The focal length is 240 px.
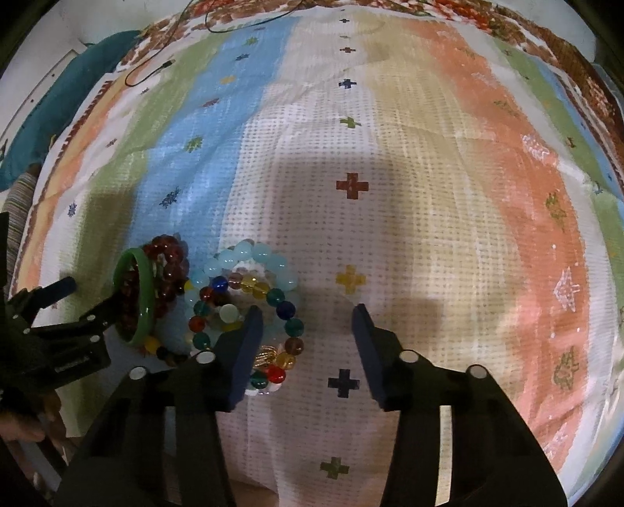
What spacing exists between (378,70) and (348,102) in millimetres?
69

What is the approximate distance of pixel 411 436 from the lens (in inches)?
1.72

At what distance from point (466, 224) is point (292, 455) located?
17.5 centimetres

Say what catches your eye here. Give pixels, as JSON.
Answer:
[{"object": "pale blue bead bracelet", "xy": [250, 252]}, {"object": "dark red bead bracelet", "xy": [168, 250]}, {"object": "green bangle", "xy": [142, 312]}, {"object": "multicoloured bead bracelet", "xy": [289, 308]}]

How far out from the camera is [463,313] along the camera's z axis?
11.4 centimetres

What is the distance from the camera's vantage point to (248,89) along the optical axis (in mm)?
199

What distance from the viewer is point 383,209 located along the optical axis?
0.451ft

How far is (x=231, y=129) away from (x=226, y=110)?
0.036 metres

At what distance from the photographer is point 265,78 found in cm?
20.5

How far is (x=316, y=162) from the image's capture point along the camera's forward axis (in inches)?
6.03

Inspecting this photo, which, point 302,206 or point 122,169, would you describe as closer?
point 302,206

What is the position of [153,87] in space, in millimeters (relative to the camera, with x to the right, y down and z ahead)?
(-258, -273, 252)

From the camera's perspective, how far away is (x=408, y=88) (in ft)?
0.555

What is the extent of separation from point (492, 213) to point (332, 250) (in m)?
0.116

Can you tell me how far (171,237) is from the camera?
0.153 m

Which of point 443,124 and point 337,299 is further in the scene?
point 443,124

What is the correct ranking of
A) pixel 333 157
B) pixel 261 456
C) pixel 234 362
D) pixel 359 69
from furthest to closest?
pixel 359 69
pixel 333 157
pixel 261 456
pixel 234 362

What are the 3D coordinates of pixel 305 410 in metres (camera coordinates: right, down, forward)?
(-0.003, 0.084, 0.110)
